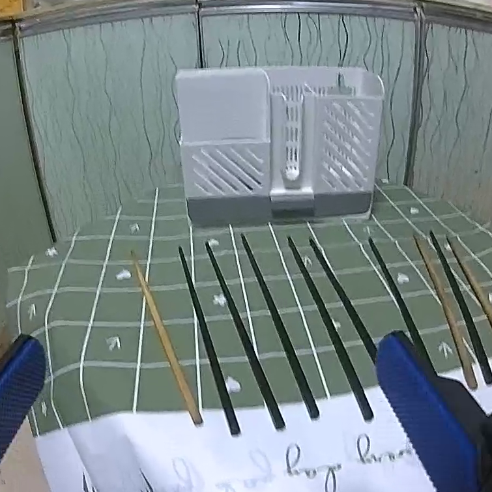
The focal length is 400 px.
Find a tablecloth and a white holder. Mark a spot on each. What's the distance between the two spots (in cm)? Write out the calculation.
Tablecloth: at (93, 318), depth ≈ 35.9 cm
White holder: at (278, 145), depth ≈ 45.3 cm
Offset across the image ≈ 26.1 cm
Depth offset = 45.3 - 35.9 = 9.4 cm
Total distance = √(offset across the image² + depth offset²) = √(26.1² + 9.4²) = 27.7 cm
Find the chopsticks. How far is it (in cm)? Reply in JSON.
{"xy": [279, 330], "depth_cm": 33.8}
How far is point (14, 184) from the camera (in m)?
0.89
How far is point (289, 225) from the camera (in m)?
0.49
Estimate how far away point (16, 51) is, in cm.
82.3
